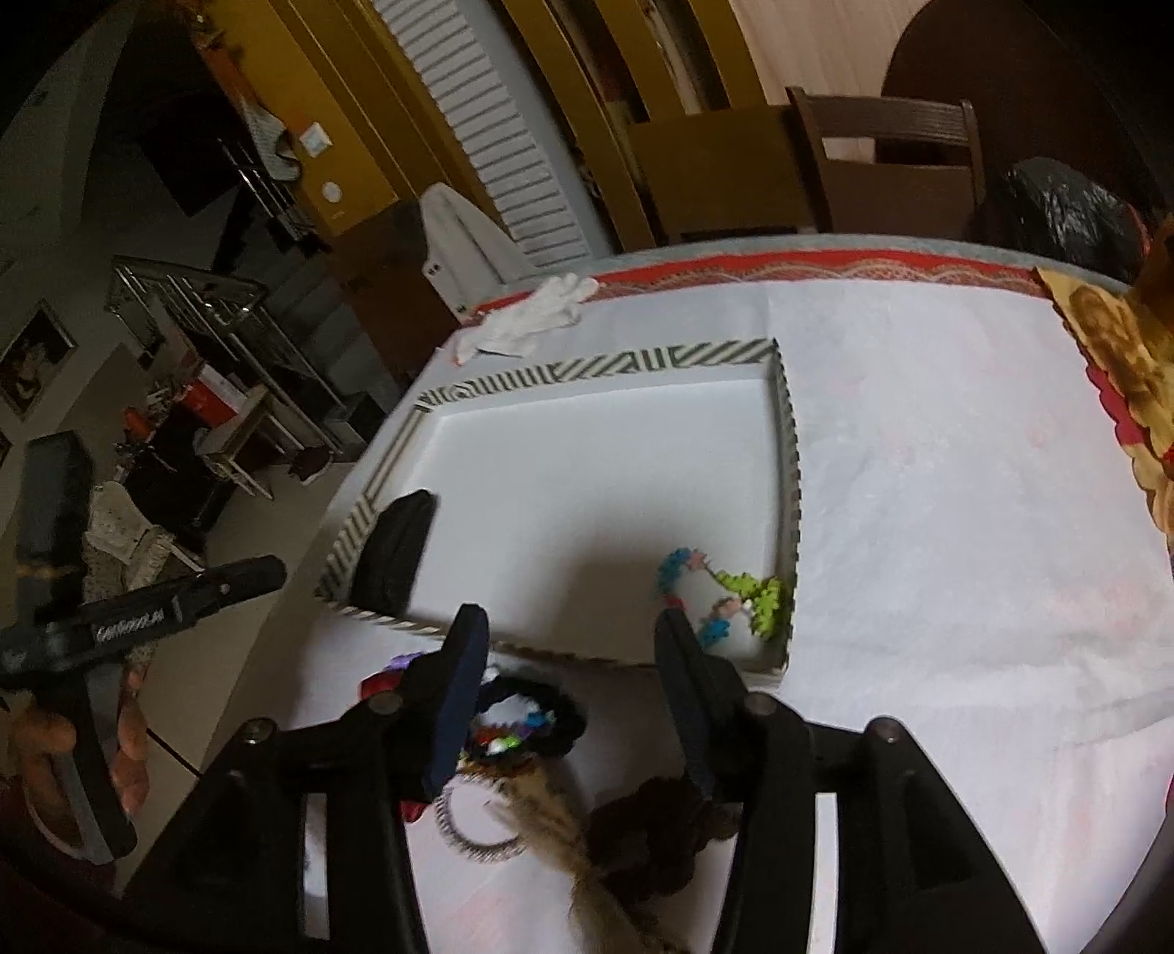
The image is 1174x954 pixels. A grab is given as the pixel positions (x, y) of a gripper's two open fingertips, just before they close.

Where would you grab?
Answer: [[574, 691], [586, 647]]

